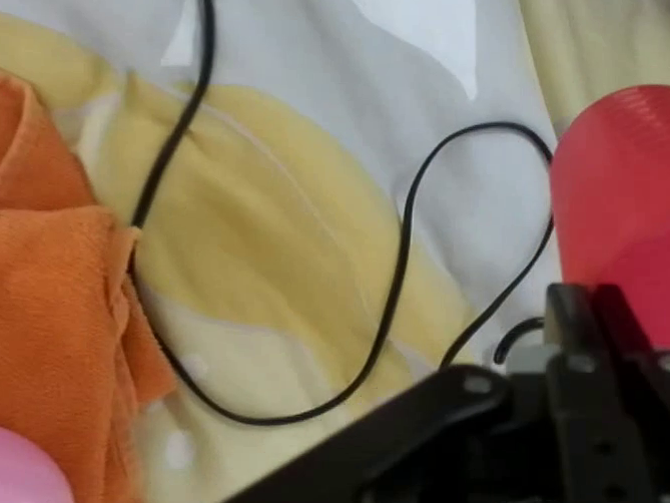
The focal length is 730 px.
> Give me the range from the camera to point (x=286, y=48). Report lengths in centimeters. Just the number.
37.0
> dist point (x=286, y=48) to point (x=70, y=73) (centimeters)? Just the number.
9.8
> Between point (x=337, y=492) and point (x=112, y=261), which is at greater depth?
point (x=112, y=261)
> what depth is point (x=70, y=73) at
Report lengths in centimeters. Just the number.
35.8
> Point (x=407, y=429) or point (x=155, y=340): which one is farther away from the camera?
point (x=155, y=340)
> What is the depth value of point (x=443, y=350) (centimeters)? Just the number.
40.1
